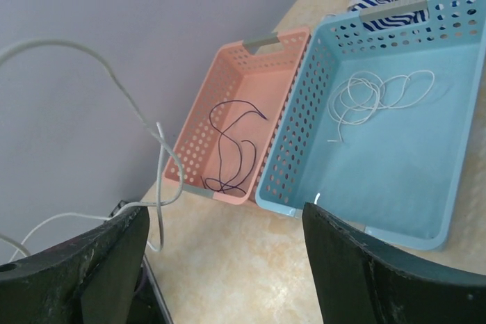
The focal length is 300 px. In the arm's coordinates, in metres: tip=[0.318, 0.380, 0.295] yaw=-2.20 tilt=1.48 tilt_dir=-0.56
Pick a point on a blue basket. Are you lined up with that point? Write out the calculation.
Blue basket: at (390, 174)
Going straight down, the gripper lands at: (373, 297)
Offset right in the image ≈ 0.058 m
Offset up in the image ≈ 0.136 m
Image right, in the arm's axes = (cos(yaw), sin(yaw)) = (cos(-2.20), sin(-2.20)) = (-0.589, -0.808)
Image up, in the arm's axes = (-sin(yaw), cos(yaw)) = (0.808, -0.589)
Move = offset right · image right + offset up · image up = 0.058 · (-0.589, -0.808) + 0.136 · (0.808, -0.589) = (0.076, -0.127) m
Goal = tip + move = (0.318, 0.380) + (0.076, -0.127) = (0.394, 0.253) m
Distance to move = √(0.076² + (-0.127)²) = 0.148 m
Lined up (within 0.02 m)? 0.148 ≥ 0.02, so no
